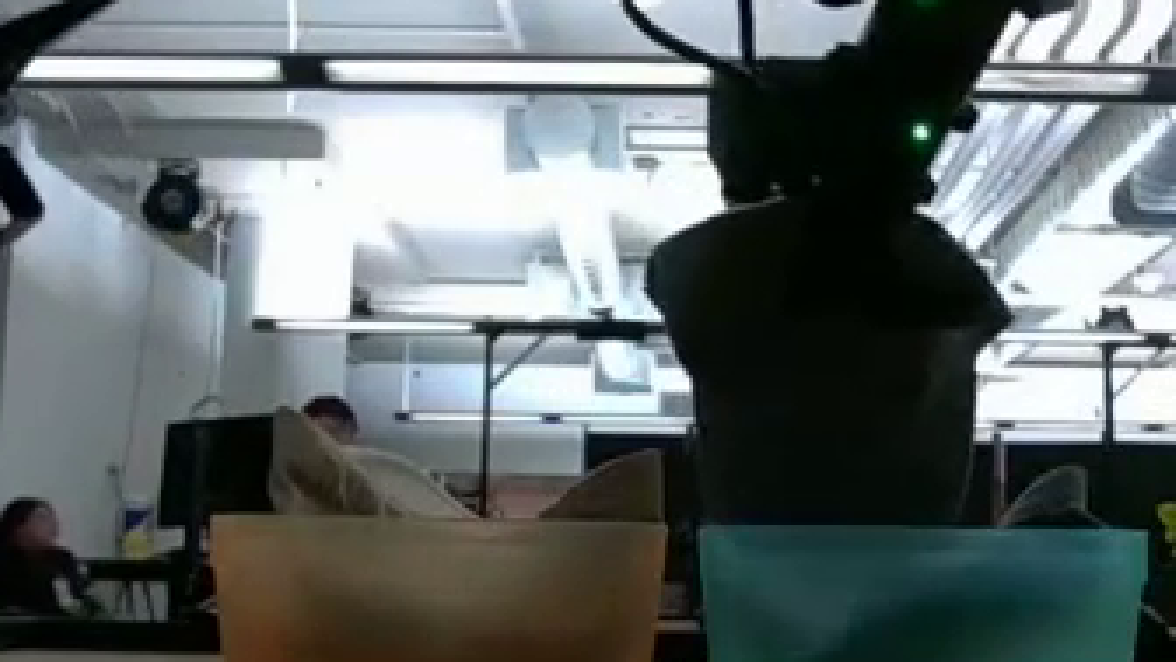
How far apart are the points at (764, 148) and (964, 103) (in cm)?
9.8
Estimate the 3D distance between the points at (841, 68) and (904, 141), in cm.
4.5
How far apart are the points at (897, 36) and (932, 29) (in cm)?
1.6
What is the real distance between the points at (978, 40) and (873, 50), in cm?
4.5
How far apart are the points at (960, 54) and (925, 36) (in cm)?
1.7
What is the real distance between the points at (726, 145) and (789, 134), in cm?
2.8
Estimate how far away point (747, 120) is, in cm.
51.5
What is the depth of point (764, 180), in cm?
49.8
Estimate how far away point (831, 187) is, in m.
0.53
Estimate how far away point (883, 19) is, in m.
0.49
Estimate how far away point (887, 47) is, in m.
0.49
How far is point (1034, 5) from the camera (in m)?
0.46
